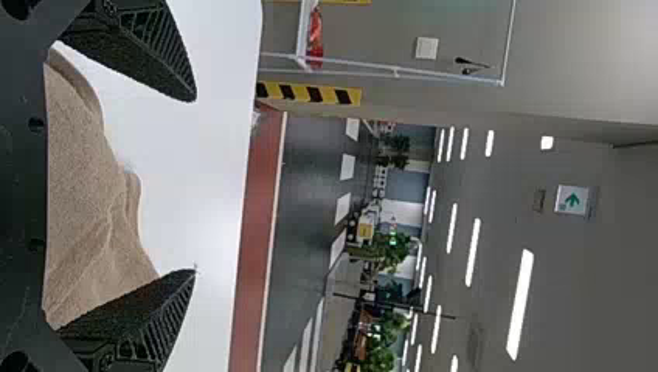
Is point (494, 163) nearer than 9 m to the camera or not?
yes
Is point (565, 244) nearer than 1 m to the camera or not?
no
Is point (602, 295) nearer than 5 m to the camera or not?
yes
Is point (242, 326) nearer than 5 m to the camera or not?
yes
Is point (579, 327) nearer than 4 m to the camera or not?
yes
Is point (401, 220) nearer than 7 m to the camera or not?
no
